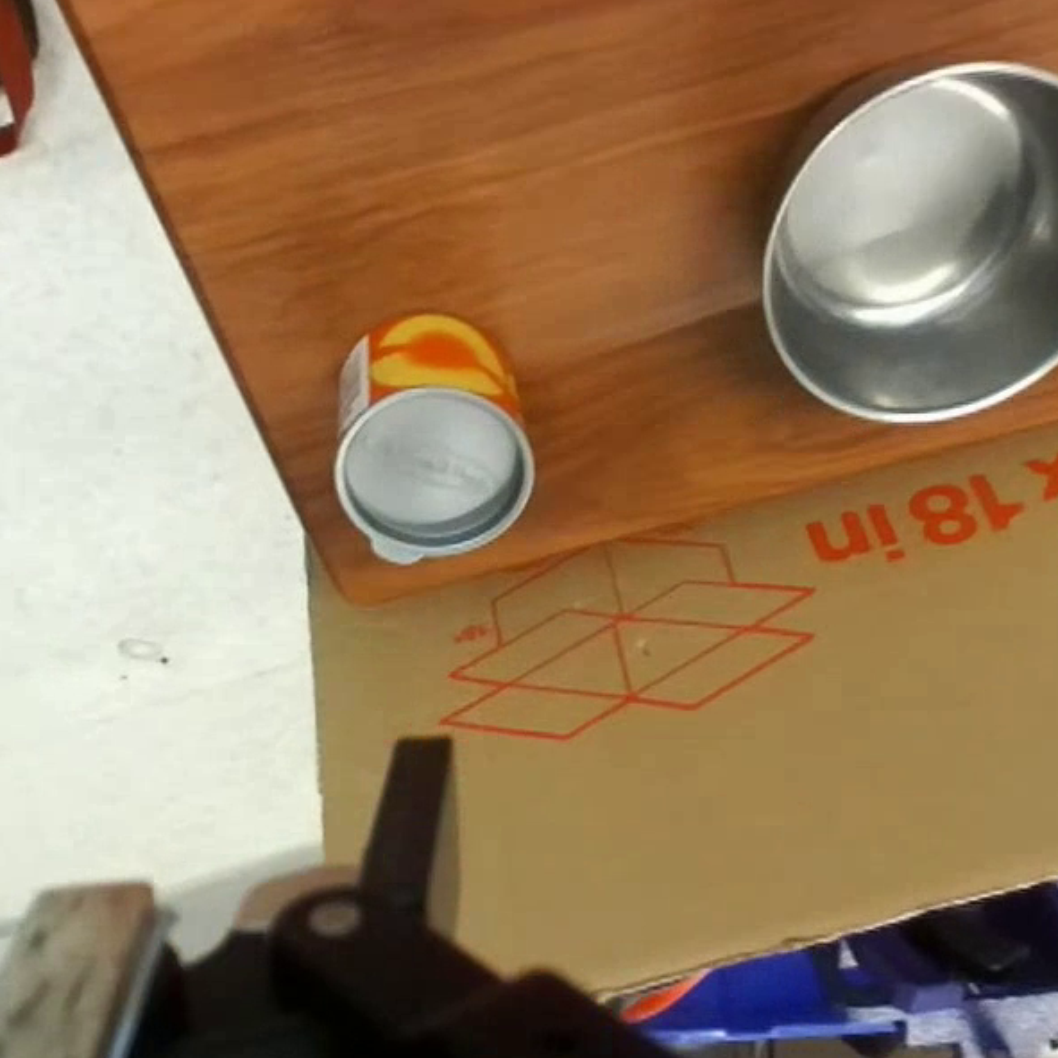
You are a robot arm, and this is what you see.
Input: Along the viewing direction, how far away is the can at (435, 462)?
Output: approx. 0.438 m
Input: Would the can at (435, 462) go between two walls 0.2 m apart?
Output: yes
